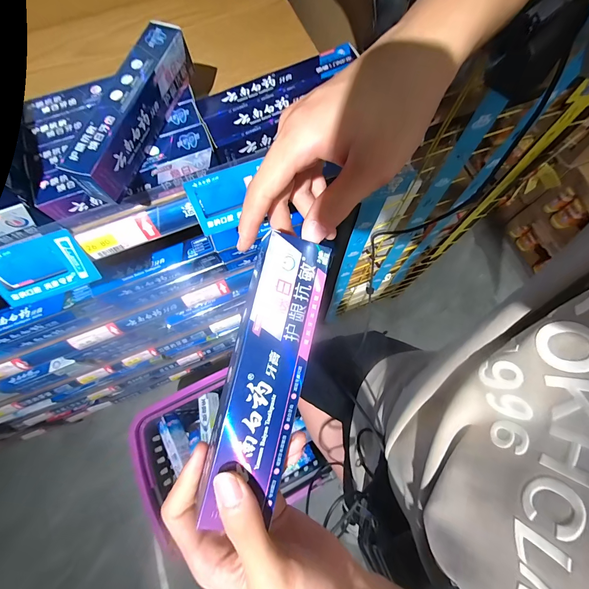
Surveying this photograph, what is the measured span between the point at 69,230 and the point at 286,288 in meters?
0.301

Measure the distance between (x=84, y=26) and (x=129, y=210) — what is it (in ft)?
1.058

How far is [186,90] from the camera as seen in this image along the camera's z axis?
0.348 m

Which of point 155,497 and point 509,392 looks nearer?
point 509,392

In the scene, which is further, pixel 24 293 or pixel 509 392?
pixel 24 293

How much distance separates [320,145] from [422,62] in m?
0.068

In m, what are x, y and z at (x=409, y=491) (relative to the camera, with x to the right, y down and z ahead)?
(0.126, 0.216, 0.333)

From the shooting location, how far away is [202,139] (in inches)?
12.99

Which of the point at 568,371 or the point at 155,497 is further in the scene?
the point at 155,497

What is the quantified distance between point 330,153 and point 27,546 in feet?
6.397

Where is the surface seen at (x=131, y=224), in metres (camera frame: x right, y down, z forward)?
(-0.198, -0.085, 0.368)

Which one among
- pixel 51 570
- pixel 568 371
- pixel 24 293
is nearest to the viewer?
pixel 568 371

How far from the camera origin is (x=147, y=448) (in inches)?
37.41

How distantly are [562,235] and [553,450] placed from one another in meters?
1.555

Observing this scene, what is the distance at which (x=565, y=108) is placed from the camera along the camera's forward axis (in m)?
0.456

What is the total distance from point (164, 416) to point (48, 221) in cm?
85.0

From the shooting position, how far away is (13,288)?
364mm

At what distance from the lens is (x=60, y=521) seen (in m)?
1.340

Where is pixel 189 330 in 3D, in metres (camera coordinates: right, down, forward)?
(-0.297, 0.101, 0.858)

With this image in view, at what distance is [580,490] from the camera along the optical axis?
172mm

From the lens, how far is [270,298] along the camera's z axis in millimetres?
199

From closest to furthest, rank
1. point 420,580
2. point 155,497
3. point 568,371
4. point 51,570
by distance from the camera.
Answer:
1. point 568,371
2. point 420,580
3. point 155,497
4. point 51,570

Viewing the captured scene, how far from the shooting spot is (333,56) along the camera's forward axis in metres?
0.359
